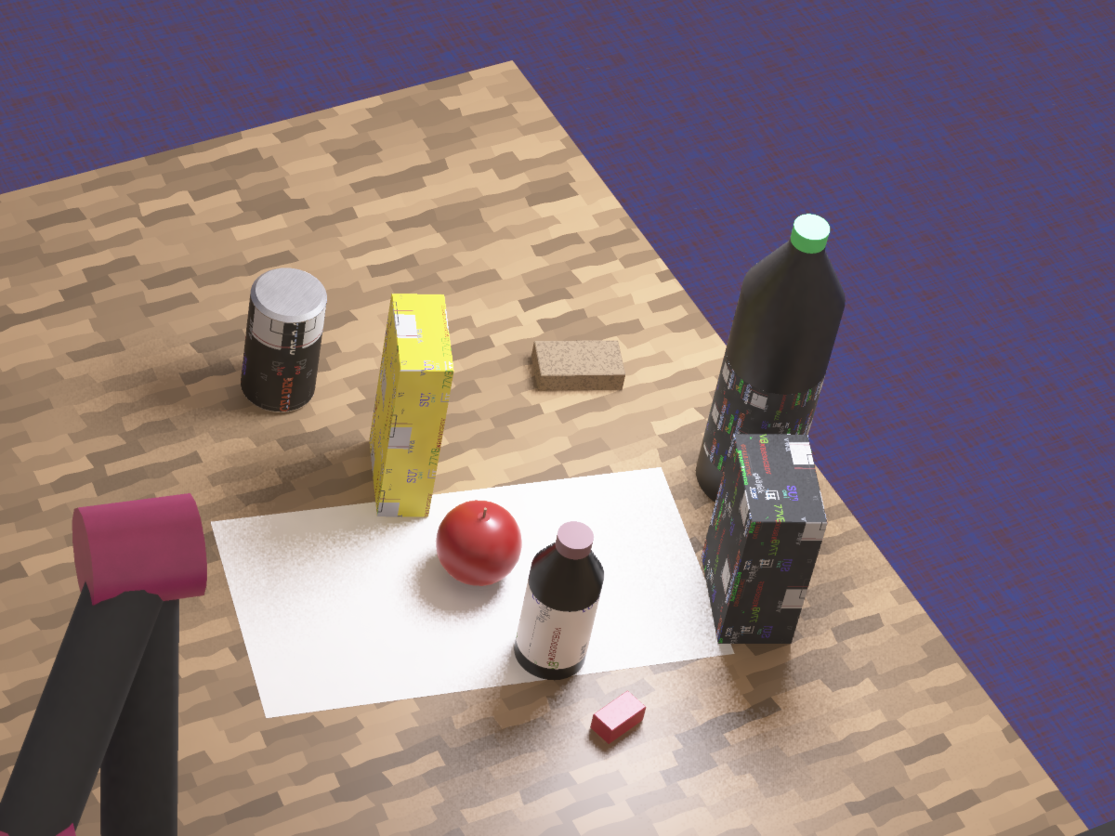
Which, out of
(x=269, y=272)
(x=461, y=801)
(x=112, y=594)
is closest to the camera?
(x=112, y=594)

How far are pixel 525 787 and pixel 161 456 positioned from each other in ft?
1.491

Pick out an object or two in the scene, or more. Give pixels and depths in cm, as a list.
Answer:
- bottle [775,347]: 294.4 cm

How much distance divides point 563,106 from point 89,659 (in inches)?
96.61

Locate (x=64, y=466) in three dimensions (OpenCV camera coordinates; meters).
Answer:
(-0.423, 0.042, 3.020)

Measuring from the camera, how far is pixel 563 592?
2858 mm

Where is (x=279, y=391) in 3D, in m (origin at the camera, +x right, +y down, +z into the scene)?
(-0.243, -0.023, 3.073)

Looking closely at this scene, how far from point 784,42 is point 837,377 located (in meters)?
0.641

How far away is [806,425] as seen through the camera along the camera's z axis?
3038 mm

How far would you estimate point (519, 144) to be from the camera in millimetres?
3379

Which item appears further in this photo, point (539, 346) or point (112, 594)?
point (539, 346)

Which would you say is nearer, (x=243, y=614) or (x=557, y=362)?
(x=243, y=614)

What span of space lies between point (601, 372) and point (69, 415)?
18.75 inches

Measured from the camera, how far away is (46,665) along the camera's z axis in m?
2.872

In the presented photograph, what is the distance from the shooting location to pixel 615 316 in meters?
3.239

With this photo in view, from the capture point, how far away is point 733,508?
2935 millimetres

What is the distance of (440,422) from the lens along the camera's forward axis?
2.949 meters

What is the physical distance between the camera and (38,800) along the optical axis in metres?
2.367
